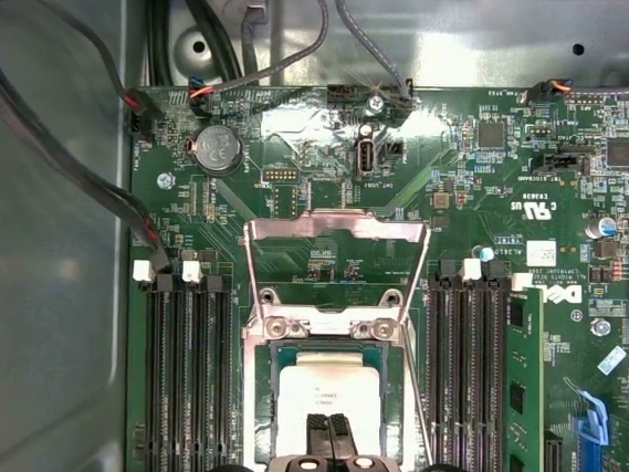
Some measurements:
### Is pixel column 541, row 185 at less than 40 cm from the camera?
Yes.

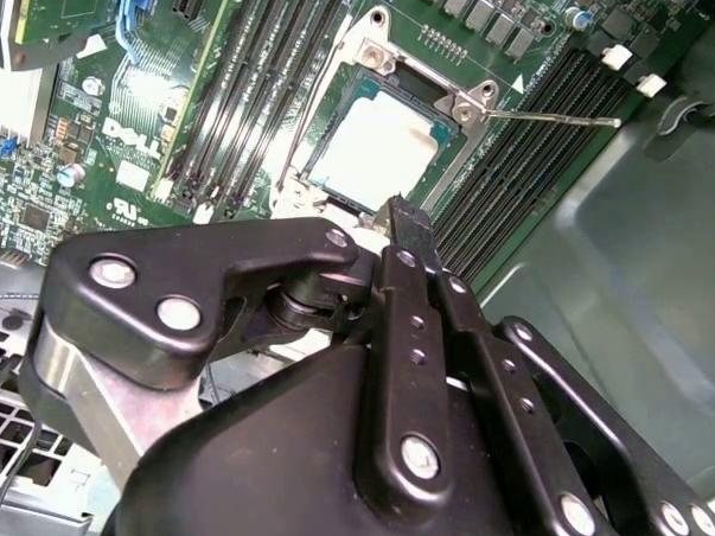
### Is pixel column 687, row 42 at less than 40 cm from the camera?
Yes.

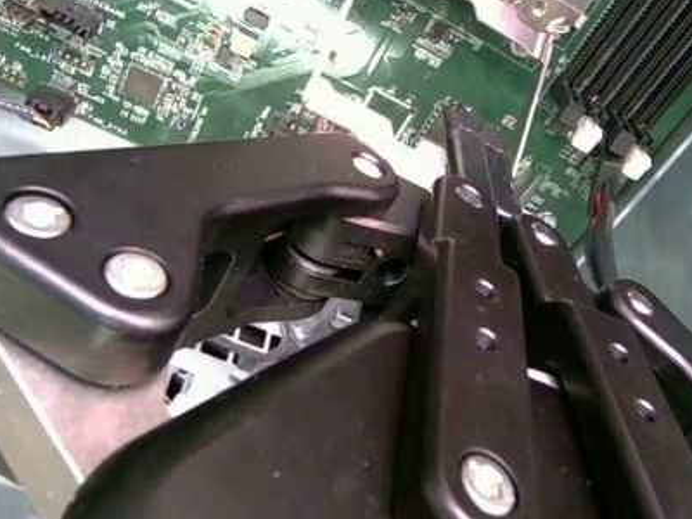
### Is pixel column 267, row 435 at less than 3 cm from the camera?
No.

